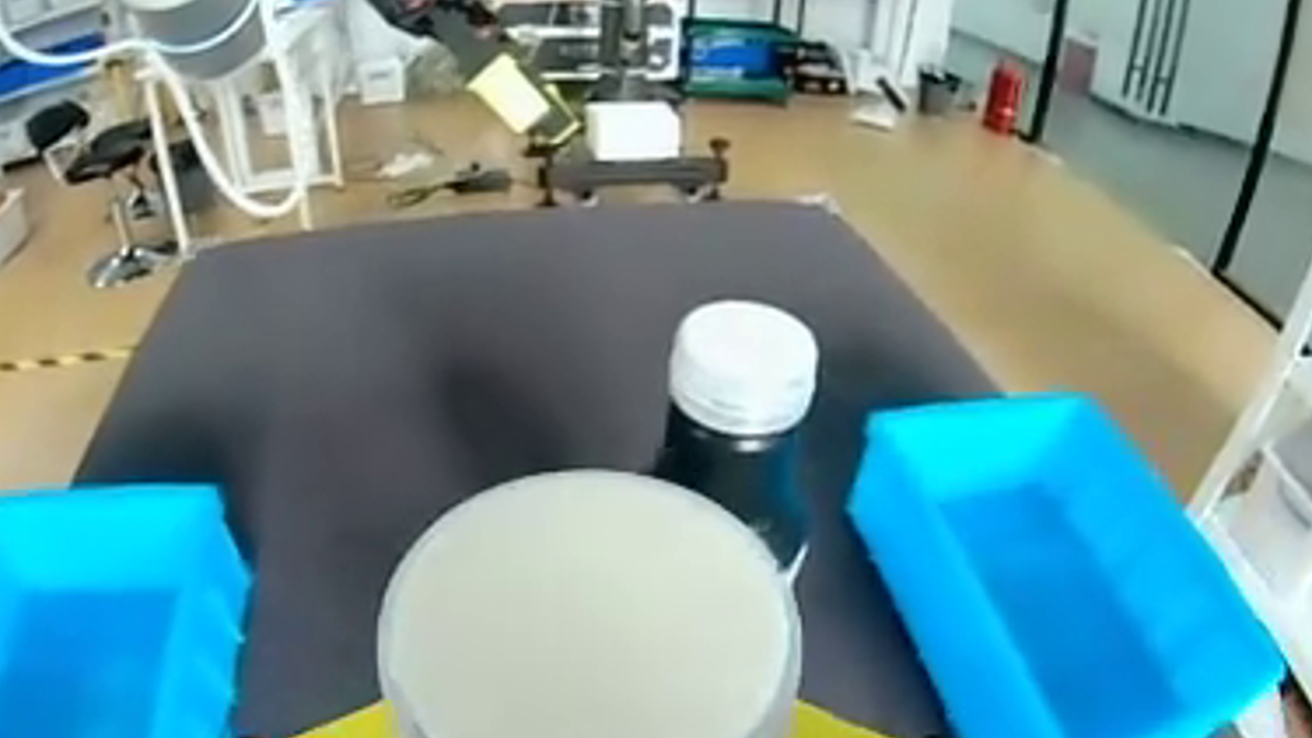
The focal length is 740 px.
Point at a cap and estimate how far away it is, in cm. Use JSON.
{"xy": [746, 358], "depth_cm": 19.7}
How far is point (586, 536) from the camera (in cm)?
8.3
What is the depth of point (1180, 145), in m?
2.72
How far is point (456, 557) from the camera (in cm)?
8.0
